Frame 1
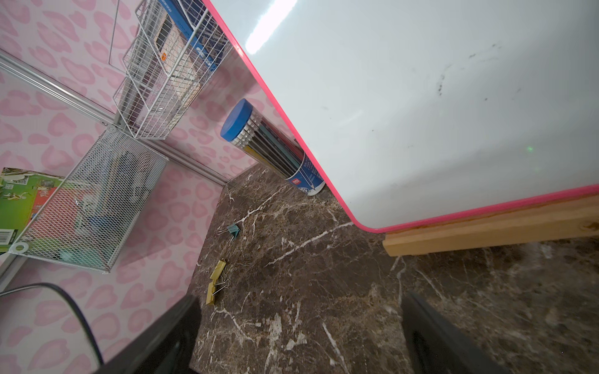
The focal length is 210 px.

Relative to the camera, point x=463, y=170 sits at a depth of 16.7cm.
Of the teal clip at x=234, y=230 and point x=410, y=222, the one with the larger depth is the teal clip at x=234, y=230.
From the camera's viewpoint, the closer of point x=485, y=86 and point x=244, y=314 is point x=485, y=86.
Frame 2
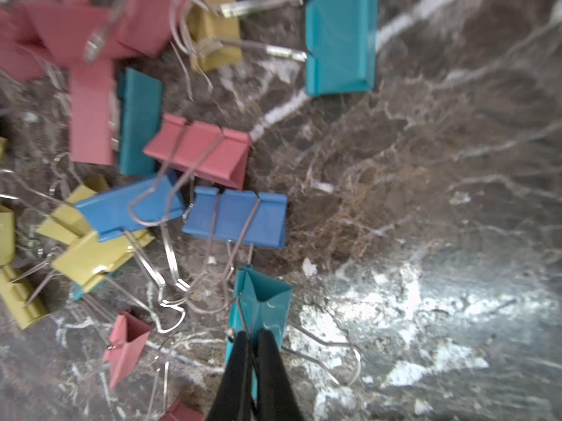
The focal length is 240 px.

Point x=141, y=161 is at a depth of 12.7cm.
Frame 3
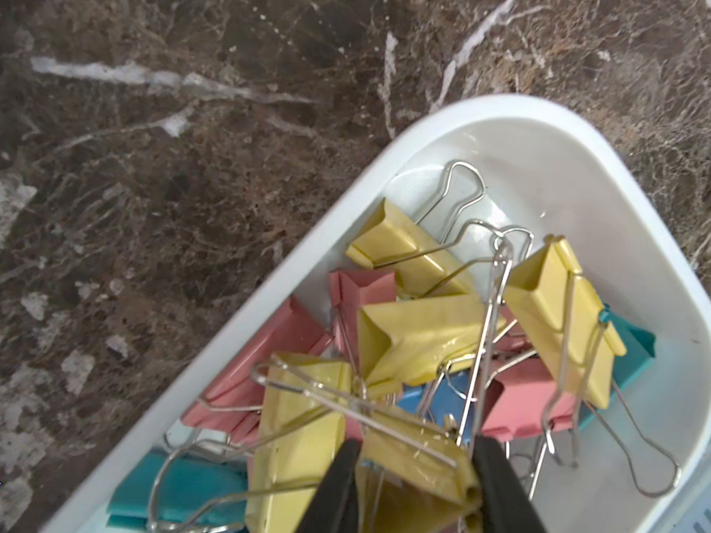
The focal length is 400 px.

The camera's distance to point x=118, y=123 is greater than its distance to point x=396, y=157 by 5.1cm.
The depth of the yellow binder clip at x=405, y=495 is 7.8cm.
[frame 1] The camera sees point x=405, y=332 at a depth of 9.2cm.
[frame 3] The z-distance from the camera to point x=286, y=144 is 15.5cm.
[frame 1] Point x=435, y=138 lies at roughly 16.2cm from the camera.
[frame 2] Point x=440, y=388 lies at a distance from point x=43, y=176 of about 28.9cm.
